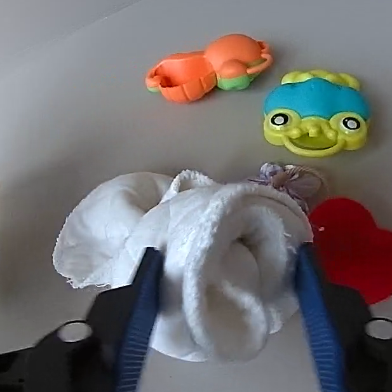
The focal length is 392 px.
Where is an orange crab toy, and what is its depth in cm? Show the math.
Position in the image: (209, 68)
Endpoints: (152, 92), (270, 49)
Apparent span = √((270 − 152)² + (92 − 49)²) = 126 px
Physical span ≈ 7.6 cm
Distance from the camera = focal length × physical span ÷ apparent span = 392 × 7.6 ÷ 126 = 23.6 cm
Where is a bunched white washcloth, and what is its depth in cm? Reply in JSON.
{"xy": [221, 273], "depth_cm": 10.5}
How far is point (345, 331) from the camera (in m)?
0.076
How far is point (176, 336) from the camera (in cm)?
10.4
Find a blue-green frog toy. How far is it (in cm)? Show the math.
Position in the image: (317, 112)
Endpoints: (263, 113), (370, 113)
Apparent span = 370 − 263 = 107 px
Physical span ≈ 5.4 cm
Distance from the camera = focal length × physical span ÷ apparent span = 392 × 5.4 ÷ 107 = 19.8 cm
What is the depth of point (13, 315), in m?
0.167
